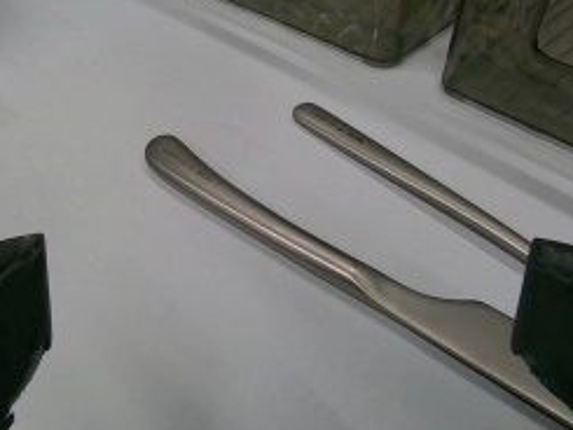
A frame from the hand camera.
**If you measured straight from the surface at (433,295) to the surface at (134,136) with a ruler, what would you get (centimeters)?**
14.0 cm.

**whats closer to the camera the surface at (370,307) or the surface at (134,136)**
The surface at (370,307).

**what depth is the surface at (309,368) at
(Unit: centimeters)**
14.9 cm.

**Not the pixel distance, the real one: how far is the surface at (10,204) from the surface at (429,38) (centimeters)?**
21.1 cm.

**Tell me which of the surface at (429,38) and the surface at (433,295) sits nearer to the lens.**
The surface at (433,295).

